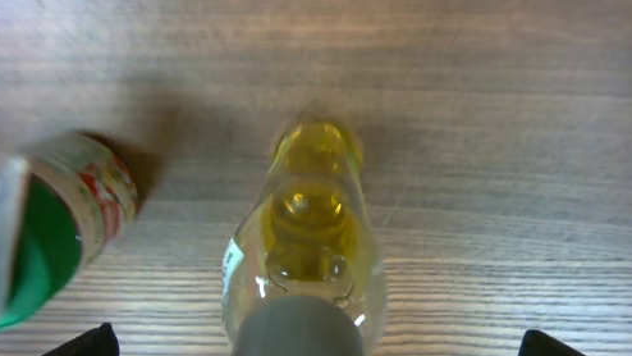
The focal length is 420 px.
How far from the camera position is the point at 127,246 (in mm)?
248

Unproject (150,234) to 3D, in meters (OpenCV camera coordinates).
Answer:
(-0.098, 0.034, 0.245)

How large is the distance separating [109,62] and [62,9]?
3.2 centimetres

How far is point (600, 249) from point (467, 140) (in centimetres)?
10.6

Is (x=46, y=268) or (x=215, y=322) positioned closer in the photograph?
(x=46, y=268)

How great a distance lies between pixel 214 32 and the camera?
208 mm

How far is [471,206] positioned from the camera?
0.759 feet

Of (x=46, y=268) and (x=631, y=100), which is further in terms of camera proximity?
(x=631, y=100)

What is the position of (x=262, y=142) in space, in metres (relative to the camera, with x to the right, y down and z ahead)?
(-0.029, -0.019, 0.225)

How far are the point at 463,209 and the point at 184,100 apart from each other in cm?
16.3

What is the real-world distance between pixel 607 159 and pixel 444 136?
0.290ft

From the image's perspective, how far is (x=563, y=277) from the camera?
0.24m

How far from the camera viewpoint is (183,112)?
0.22 meters

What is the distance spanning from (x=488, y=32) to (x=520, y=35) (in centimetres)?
1.6

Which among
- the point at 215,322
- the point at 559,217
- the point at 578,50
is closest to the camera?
the point at 578,50

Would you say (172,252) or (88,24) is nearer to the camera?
(88,24)

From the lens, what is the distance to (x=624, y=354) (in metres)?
0.26

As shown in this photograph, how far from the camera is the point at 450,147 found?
22.1cm

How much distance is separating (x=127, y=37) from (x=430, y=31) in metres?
0.15

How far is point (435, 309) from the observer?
25.3 cm

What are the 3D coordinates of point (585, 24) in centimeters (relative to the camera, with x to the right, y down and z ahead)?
(12.9, -7.3, 20.0)

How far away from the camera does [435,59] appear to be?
208 millimetres

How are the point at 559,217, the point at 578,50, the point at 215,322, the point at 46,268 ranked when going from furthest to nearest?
the point at 215,322 > the point at 559,217 > the point at 578,50 > the point at 46,268
